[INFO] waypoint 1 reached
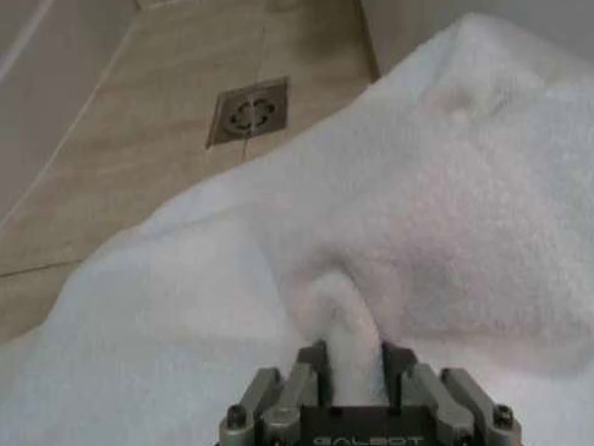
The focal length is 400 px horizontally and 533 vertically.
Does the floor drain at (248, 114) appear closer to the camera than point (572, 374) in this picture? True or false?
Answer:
false
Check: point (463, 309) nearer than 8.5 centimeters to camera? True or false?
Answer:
false
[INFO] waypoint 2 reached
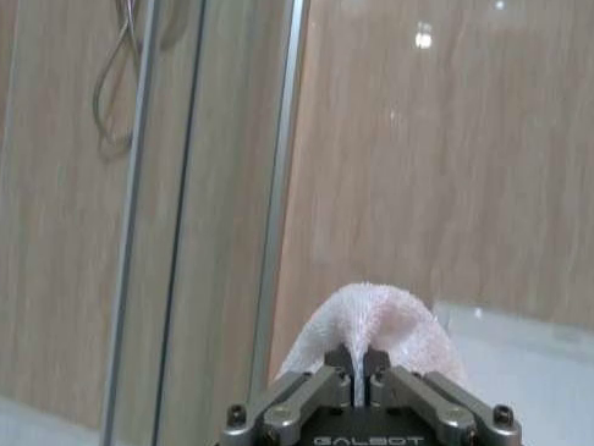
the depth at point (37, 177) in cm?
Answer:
roughly 113.4 centimeters
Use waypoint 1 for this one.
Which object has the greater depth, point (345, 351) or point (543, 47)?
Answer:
point (543, 47)
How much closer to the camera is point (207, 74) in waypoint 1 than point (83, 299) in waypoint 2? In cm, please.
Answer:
50.3 centimeters
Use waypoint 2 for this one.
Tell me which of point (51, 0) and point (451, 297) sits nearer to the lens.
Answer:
point (451, 297)
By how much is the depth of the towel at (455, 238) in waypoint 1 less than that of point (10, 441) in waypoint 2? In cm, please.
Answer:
86.2 centimeters
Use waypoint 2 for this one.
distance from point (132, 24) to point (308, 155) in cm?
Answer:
roughly 53.6 centimeters
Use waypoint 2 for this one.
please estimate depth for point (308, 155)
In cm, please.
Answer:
roughly 95.6 centimeters
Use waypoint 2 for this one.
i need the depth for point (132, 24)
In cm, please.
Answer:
roughly 107.0 centimeters
